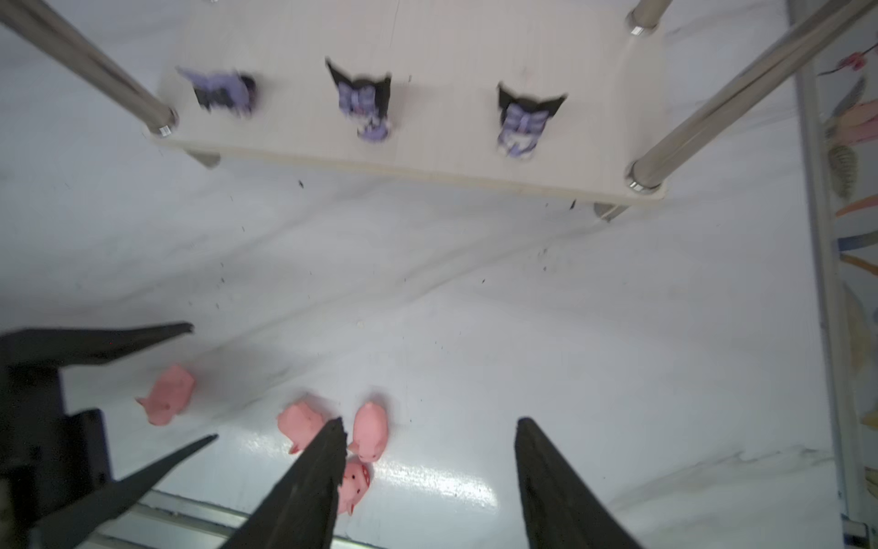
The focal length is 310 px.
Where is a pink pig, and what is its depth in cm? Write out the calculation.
Location: (370, 422)
Edge pixels: (353, 428), (387, 436)
Apparent span = sqrt((387 - 353)^2 + (436 - 428)^2) = 35 px
Actual span: about 3.2 cm
Depth = focal length * actual span / apparent span = 310 * 3.2 / 35 = 28.3 cm
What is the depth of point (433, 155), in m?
0.282
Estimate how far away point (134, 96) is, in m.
0.267
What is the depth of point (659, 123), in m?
0.278
